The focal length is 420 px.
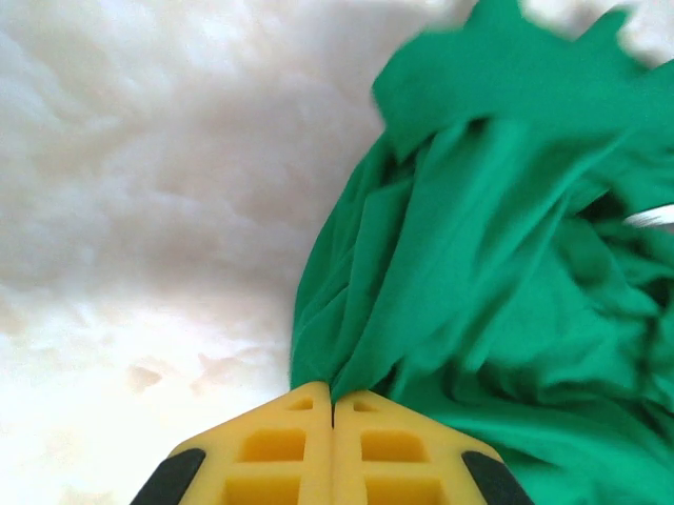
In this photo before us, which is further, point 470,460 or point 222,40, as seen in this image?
point 222,40

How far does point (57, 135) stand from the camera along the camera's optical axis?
0.169m

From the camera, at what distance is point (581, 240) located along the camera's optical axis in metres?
0.190

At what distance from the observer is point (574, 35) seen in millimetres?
236

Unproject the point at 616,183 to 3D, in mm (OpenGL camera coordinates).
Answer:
(139, 35, -199)

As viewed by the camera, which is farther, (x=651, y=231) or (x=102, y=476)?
(x=651, y=231)

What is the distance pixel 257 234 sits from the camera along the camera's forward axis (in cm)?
18.4

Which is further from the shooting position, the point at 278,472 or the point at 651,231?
the point at 651,231

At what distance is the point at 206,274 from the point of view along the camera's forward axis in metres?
0.178

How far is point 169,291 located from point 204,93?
0.294 ft

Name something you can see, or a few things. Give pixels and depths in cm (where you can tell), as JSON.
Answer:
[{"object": "table", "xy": [137, 210], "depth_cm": 17.4}, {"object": "white tag", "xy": [653, 217], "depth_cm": 20.1}, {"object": "t-shirt", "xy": [495, 263]}]

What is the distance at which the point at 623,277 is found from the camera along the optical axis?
18.5cm

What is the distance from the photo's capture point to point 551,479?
15.9 cm

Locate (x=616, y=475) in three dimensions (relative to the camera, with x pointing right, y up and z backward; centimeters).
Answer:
(11.0, -8.4, -15.8)

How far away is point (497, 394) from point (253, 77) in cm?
17.7

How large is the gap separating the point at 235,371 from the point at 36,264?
9.0 cm

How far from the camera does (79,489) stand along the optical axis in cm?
15.9

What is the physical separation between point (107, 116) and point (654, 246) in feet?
0.835
